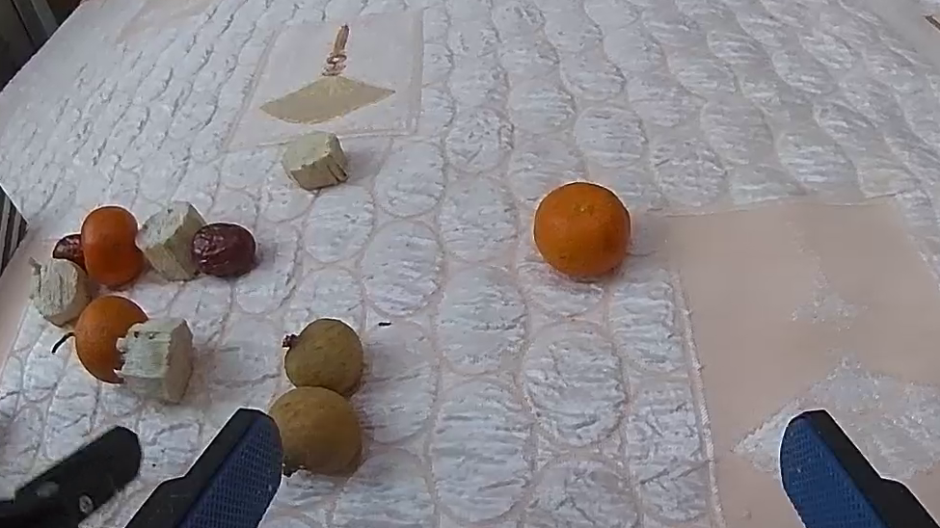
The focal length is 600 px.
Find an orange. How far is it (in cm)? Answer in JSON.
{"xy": [578, 222], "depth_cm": 18.9}
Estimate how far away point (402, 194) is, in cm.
23.9
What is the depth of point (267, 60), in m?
0.334
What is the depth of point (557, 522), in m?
0.148
